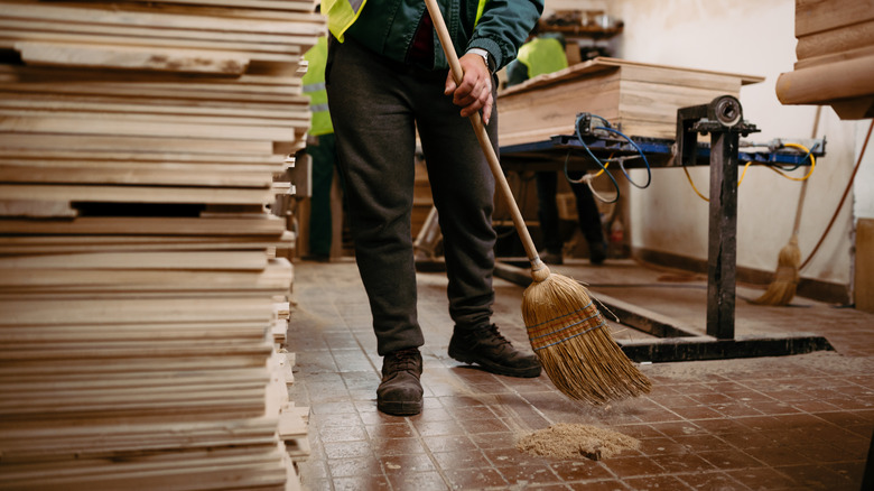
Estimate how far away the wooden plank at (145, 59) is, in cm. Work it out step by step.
Endpoints: (17, 52), (248, 64)
True span ≈ 35.0 cm
Span in the image = √((248 - 17)² + (64 - 52)²) = 231 px
Focal length ≈ 760 px
Depth = focal length × true span / span in the image = 760 × 35.0 / 231 = 115.2 cm
